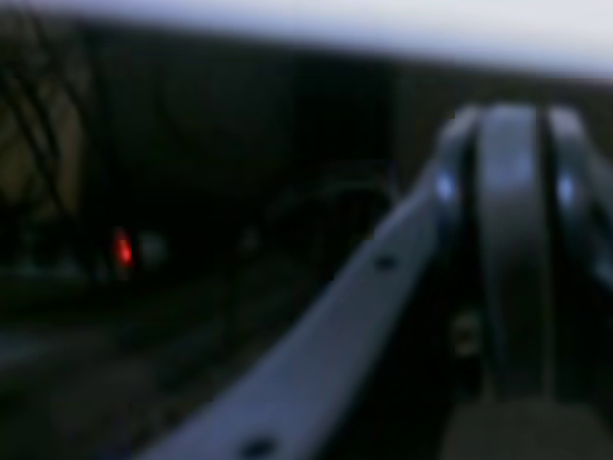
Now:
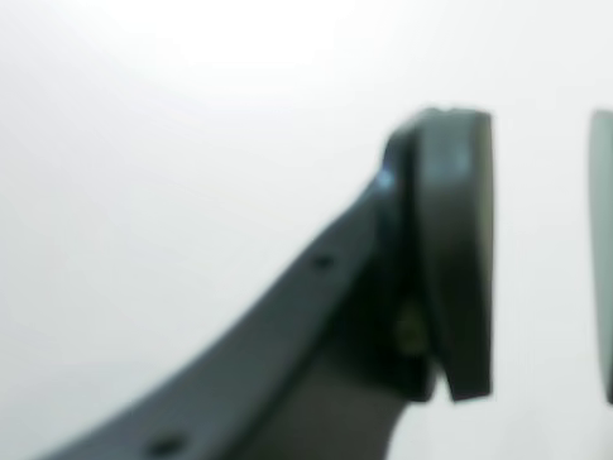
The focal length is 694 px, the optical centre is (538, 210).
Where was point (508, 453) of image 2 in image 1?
out of view
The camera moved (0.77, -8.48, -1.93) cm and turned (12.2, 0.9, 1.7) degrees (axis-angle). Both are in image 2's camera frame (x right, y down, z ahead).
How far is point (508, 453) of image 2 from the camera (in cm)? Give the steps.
Match in image 1: out of view, so can't triangulate
Depth by eye ~ 17.3 cm
